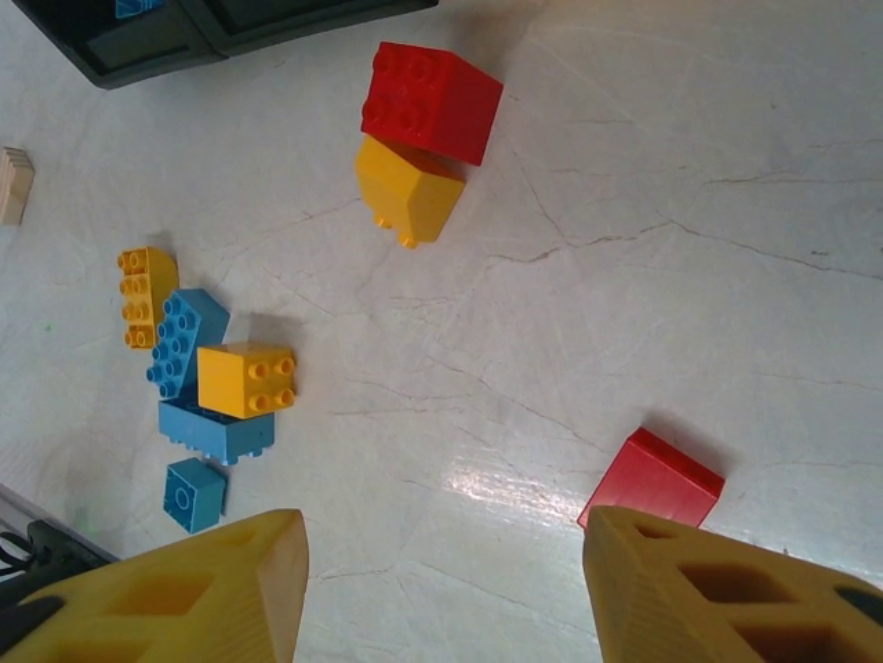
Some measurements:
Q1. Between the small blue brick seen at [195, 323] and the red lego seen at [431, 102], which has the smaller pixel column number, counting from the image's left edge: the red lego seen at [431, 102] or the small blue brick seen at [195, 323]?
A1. the small blue brick

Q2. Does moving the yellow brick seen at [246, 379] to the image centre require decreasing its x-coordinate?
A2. no

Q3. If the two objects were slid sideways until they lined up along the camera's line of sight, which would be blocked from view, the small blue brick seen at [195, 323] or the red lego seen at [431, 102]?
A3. the small blue brick

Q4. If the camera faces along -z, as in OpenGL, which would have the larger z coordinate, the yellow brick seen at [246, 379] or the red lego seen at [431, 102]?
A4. the red lego

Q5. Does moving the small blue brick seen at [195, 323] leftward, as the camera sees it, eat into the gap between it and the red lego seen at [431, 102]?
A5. no

